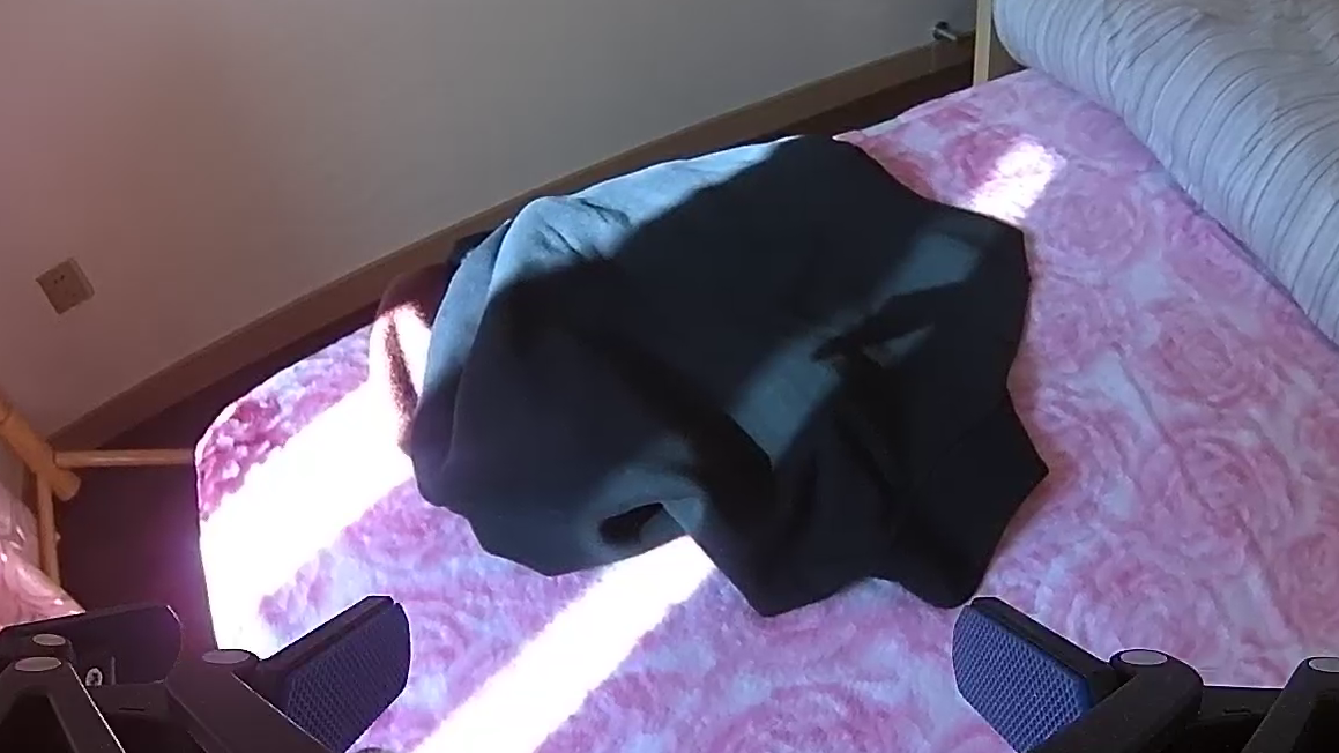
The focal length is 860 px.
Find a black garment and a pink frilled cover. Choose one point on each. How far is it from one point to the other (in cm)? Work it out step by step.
Black garment: pixel (763, 351), depth ~ 54.9 cm
Pink frilled cover: pixel (1205, 523), depth ~ 47.8 cm
Gap in the image plane ~ 30.5 cm
Depth gap = 54.9 - 47.8 = 7.1 cm
Straight-line distance = sqrt(gap in the image plane**2 + depth gap**2) = sqrt(30.5**2 + 7.1**2) = 31.3 cm
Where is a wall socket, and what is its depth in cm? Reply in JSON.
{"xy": [62, 283], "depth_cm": 109.4}
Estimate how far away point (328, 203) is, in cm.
125.6
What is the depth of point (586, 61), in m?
1.275
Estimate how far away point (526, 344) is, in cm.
53.5
